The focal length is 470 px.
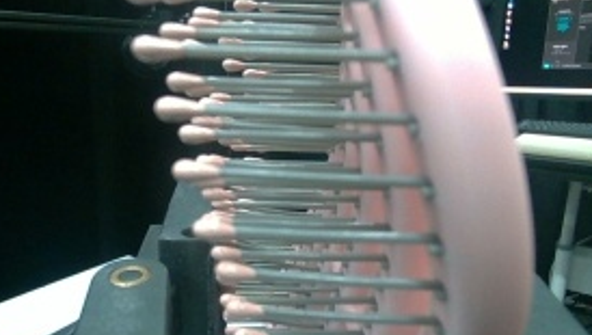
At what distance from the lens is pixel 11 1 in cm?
98.8

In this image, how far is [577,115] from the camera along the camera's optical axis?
1.448 m

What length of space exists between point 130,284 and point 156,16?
4.427 feet

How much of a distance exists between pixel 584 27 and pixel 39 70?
4.759 ft

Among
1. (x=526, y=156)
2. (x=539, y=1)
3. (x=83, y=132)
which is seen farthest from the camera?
(x=539, y=1)

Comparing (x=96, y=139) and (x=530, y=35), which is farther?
(x=530, y=35)

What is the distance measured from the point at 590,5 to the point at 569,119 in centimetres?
31.7

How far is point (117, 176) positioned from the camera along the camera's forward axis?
131.3 cm

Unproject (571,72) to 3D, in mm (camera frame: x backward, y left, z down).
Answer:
(-1416, -778, -271)

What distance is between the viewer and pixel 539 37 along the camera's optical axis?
4.715ft

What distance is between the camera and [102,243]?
1314mm

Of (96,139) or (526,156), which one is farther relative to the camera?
(96,139)

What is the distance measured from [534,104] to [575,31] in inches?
8.88

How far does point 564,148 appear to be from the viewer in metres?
1.129

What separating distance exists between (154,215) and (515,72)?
1.188 metres

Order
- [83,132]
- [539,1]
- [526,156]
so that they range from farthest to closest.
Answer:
[539,1] > [83,132] > [526,156]

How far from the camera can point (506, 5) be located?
146.0cm

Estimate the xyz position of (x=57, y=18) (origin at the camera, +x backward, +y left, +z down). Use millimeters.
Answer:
(-1076, 576, -360)

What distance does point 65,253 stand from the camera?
1225 millimetres

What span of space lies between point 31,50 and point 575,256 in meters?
1.633

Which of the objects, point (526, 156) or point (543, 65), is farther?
point (543, 65)

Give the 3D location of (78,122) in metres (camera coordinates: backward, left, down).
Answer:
(-1.186, 0.574, -0.120)

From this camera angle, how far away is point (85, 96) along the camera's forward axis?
118.4 cm
